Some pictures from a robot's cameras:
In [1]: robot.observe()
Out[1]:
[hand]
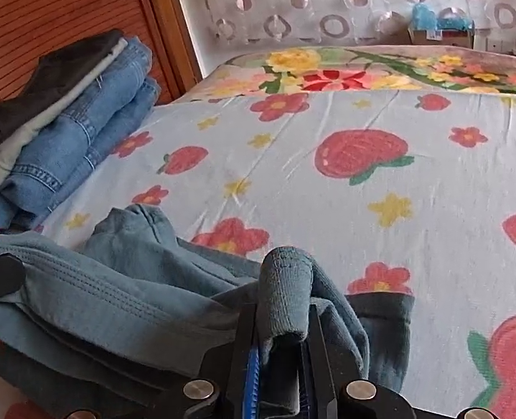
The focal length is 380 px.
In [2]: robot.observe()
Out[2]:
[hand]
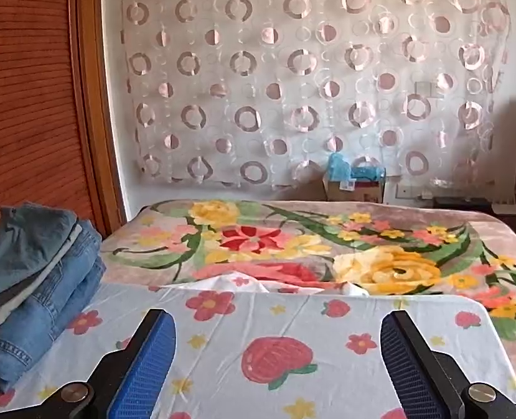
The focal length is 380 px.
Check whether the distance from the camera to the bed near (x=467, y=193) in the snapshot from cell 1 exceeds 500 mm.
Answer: nope
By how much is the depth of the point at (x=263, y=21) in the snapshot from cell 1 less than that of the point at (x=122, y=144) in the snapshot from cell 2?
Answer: 383 mm
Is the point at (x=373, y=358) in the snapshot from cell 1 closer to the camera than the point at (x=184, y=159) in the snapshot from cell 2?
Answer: yep
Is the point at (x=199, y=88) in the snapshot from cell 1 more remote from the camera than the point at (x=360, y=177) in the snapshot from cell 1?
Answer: yep
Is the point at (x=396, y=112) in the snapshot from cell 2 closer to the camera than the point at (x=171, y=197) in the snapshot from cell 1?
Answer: nope
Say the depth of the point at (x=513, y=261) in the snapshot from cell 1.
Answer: 187 mm
